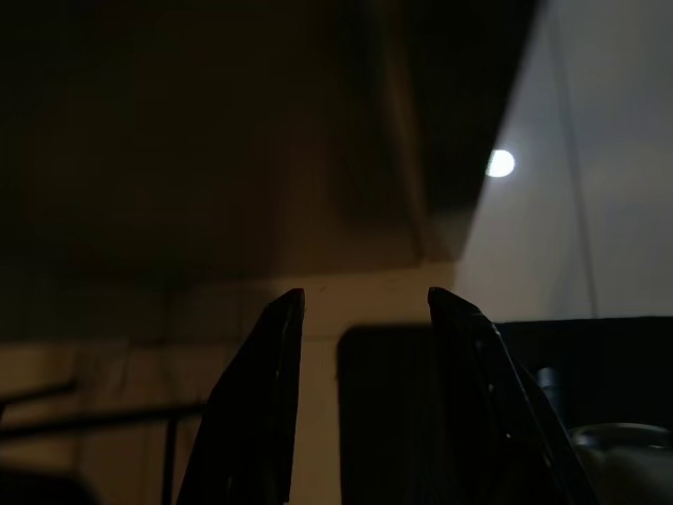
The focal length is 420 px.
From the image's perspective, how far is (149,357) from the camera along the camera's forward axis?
0.724 meters

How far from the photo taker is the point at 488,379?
0.243 feet

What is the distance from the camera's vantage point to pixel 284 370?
0.082 m

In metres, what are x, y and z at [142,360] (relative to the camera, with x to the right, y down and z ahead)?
(-0.335, 0.183, 0.724)

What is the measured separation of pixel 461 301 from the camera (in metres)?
0.100

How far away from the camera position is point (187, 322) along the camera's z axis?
29.03 inches

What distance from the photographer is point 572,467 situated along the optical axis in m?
0.062

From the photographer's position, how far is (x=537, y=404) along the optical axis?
70 millimetres

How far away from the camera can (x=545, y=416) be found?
0.227 ft

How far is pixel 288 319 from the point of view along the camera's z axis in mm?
91
